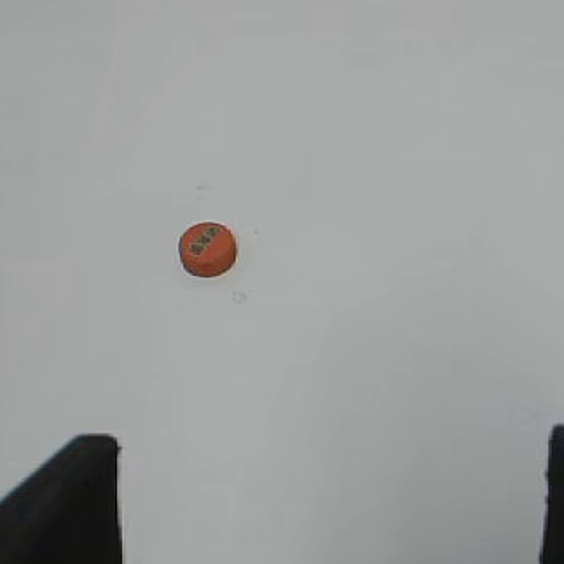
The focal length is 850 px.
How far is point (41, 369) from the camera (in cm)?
40.3
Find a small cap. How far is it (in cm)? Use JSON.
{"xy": [206, 248], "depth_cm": 42.9}
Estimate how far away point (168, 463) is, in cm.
37.2
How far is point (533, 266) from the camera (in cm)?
43.2
